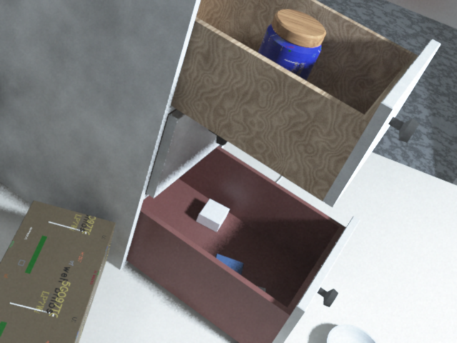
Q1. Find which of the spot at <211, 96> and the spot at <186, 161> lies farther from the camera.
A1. The spot at <186, 161>, I'd say.

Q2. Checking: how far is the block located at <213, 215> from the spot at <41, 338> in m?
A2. Straight line: 0.356 m.

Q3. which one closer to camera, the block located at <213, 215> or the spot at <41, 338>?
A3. Going with the spot at <41, 338>.

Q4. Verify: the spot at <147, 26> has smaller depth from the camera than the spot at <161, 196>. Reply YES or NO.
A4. YES

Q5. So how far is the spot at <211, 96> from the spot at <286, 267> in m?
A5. My estimate is 0.388 m.

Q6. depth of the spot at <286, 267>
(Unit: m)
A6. Around 0.859 m.

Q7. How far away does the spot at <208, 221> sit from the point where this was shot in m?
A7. Depth: 0.862 m.

